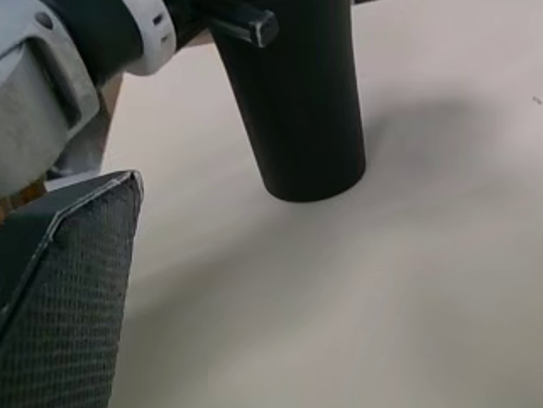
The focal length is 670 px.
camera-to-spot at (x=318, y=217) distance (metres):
0.340
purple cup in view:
no
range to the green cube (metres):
no green cube visible
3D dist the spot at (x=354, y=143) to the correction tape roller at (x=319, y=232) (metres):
no correction tape roller in this image
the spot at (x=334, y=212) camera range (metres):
0.340
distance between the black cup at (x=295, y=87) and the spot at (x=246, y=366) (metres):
0.130
